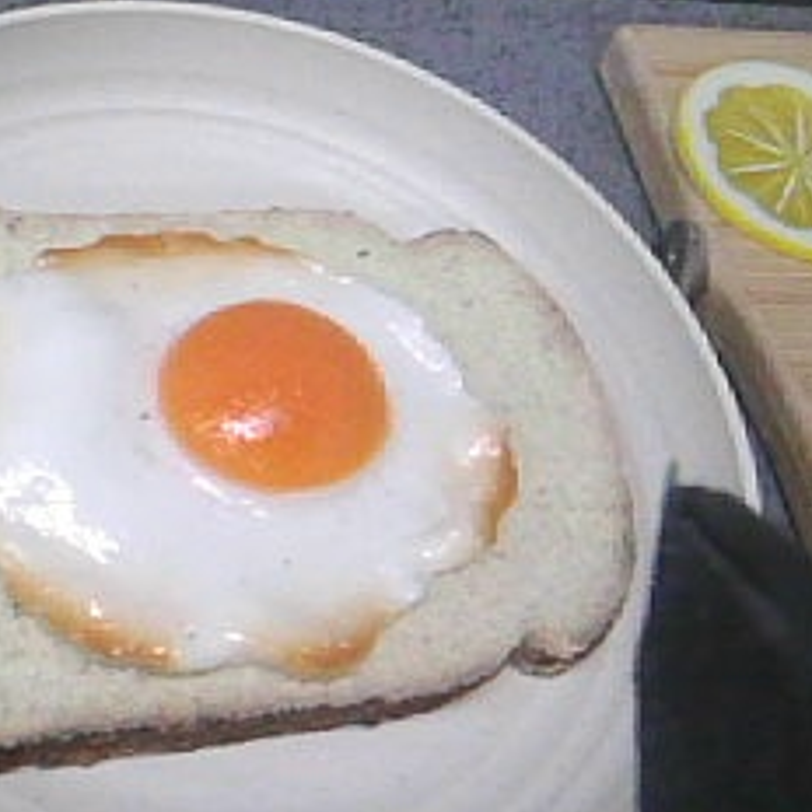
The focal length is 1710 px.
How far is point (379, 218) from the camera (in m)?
0.364
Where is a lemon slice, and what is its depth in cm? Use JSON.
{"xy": [782, 145], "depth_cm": 39.6}
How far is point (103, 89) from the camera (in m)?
0.364
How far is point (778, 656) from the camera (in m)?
0.093
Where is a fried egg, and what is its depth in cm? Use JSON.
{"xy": [215, 456], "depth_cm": 29.5}
